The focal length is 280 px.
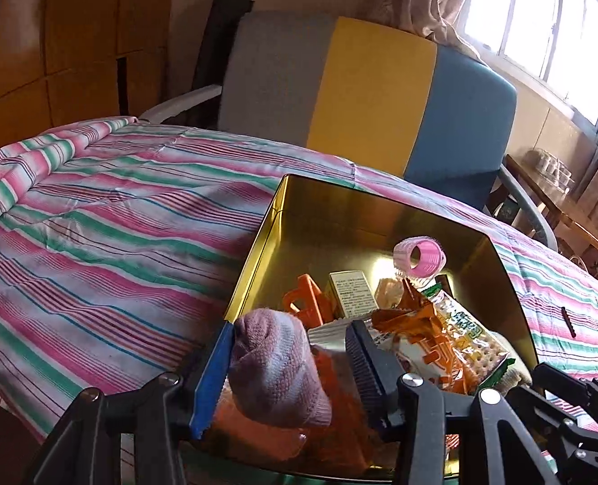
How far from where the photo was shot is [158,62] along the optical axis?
105.8 cm

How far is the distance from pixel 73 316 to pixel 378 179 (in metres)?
0.468

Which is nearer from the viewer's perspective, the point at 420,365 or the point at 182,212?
the point at 420,365

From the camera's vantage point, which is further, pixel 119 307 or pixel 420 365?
pixel 119 307

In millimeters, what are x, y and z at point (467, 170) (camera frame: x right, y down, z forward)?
(630, -274, 874)

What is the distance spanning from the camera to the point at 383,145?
35.95 inches

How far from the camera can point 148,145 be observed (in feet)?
1.423

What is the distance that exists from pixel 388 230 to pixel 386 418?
0.925 ft

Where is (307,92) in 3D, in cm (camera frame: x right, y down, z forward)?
(3.4, -53.3, 88.1)

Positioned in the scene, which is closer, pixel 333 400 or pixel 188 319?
pixel 333 400

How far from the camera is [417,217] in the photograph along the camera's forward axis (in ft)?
1.008

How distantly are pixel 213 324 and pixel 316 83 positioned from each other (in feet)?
2.995

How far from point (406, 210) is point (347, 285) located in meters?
0.143

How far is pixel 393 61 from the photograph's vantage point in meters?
0.770

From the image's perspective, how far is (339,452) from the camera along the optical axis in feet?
0.367

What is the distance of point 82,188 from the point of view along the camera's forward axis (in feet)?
1.037

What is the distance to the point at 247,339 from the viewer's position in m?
0.102

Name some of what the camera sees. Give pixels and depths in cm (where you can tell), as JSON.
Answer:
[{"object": "pinkish sock", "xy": [276, 370]}, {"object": "gold tin", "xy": [385, 217], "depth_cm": 31.5}]
